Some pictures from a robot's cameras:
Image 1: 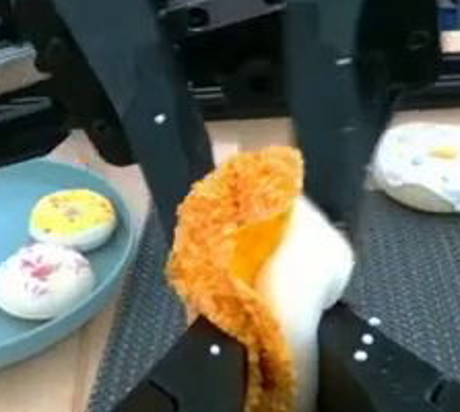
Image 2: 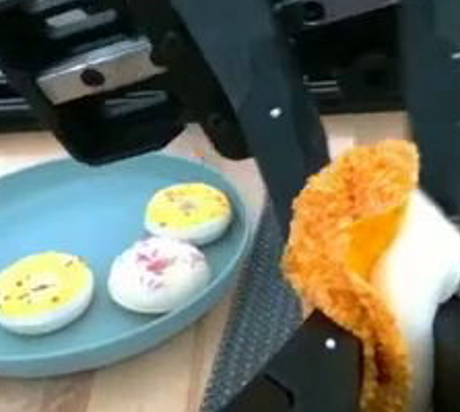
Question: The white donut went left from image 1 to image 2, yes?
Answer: no

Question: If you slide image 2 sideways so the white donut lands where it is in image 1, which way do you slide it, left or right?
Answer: left

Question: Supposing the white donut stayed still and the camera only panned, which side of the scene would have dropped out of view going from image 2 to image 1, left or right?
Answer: left

